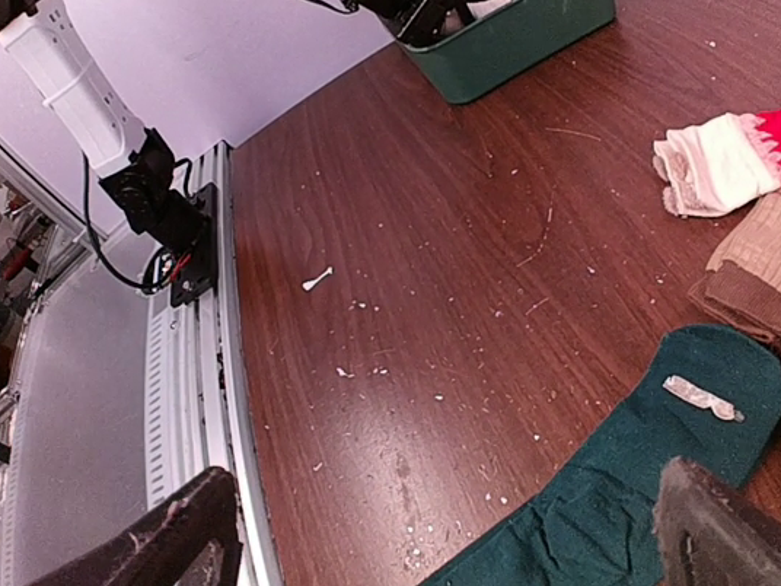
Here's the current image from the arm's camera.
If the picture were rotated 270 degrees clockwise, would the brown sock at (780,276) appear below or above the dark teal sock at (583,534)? above
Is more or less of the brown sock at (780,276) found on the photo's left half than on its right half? less
